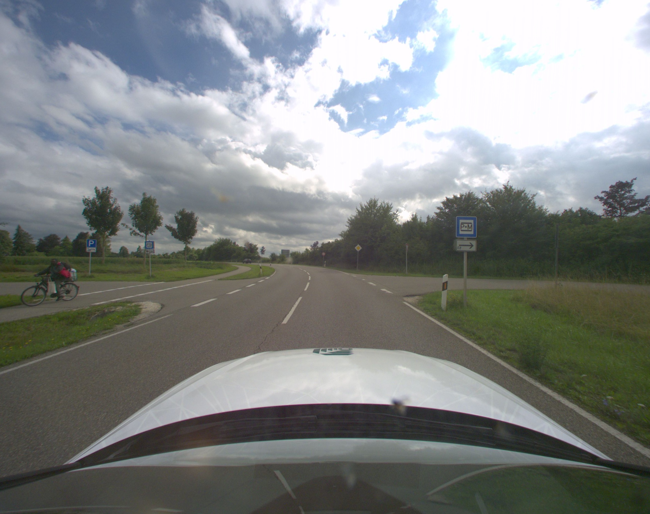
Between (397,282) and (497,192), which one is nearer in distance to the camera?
(397,282)

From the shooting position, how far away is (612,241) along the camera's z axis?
16.3 meters

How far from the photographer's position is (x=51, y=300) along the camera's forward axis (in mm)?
9126

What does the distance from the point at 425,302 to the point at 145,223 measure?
77.4ft

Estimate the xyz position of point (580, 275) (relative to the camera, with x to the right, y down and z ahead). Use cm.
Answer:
(1760, 139, 1706)

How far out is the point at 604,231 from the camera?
1700cm

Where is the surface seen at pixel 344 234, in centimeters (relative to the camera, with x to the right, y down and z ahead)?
(281, -390, 4529)

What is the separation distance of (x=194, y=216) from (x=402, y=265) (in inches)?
995

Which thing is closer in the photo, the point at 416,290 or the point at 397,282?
the point at 416,290

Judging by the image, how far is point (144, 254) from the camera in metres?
21.9

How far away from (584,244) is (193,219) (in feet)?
122

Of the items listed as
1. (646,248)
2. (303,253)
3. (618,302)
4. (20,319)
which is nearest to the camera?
(618,302)

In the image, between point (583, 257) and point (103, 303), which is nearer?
point (103, 303)

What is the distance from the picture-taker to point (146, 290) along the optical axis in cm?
1301

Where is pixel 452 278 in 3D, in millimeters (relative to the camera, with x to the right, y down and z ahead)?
(8849, 1626, 17534)

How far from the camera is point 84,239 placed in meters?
18.1

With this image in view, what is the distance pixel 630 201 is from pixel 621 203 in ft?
7.90

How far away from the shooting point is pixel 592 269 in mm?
17325

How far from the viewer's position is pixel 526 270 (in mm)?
19315

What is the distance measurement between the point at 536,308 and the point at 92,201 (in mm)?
31850

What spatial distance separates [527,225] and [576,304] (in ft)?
65.8

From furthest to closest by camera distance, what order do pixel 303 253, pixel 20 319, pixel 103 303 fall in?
pixel 303 253 → pixel 103 303 → pixel 20 319

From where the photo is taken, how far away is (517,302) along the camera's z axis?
801cm
